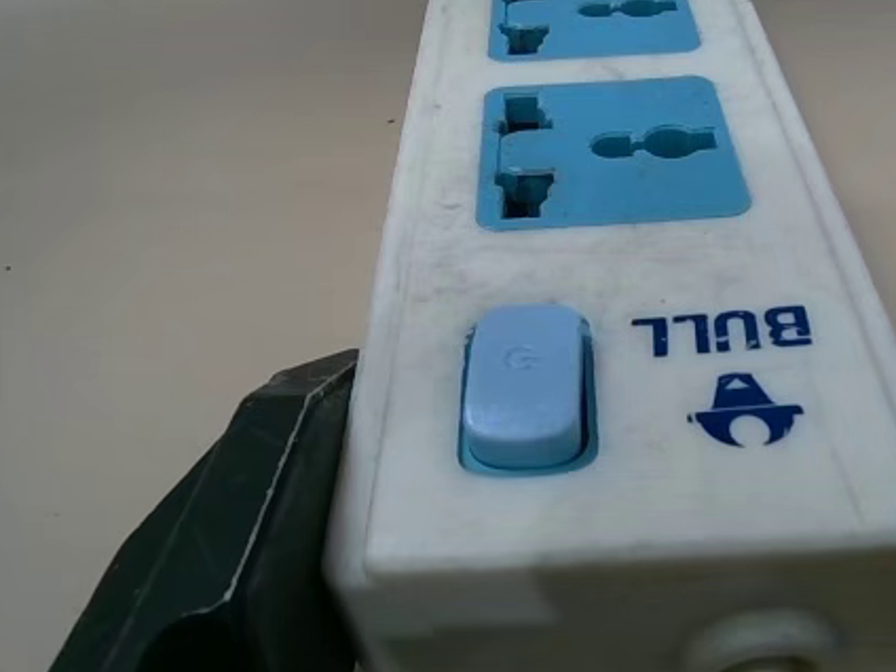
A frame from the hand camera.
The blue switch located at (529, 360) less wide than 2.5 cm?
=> yes
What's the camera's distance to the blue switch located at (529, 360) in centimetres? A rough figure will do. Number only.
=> 7
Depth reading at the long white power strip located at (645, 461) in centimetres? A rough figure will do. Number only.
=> 7
